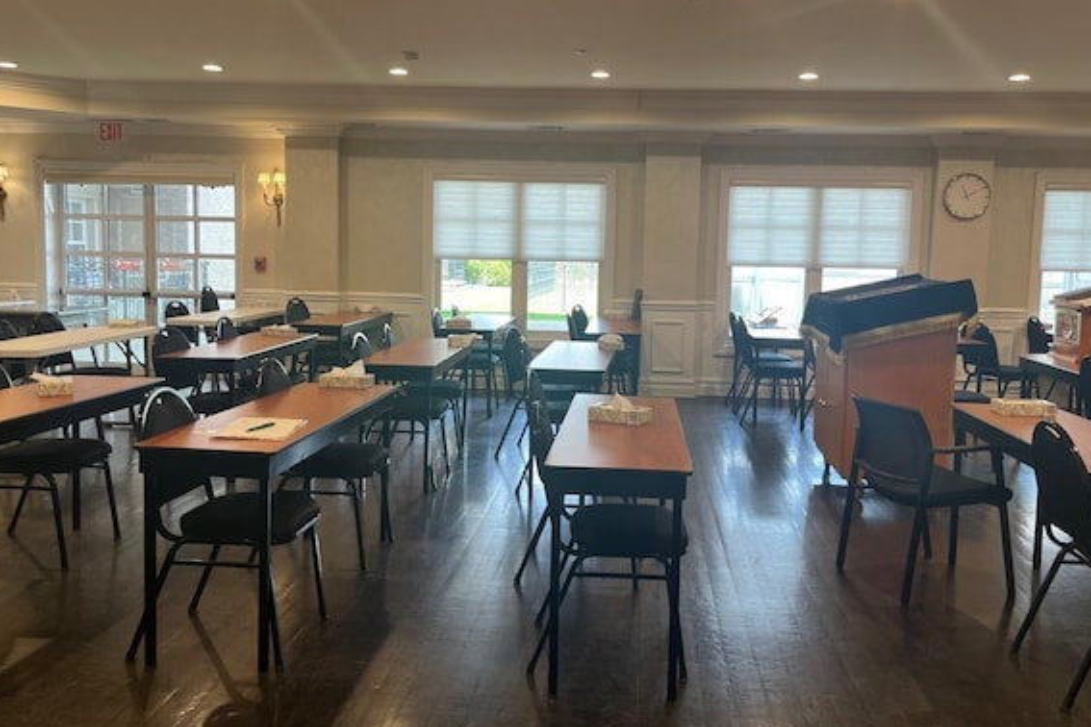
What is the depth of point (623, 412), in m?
3.369
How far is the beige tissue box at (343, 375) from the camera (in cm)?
405.5
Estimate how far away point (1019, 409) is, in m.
3.738
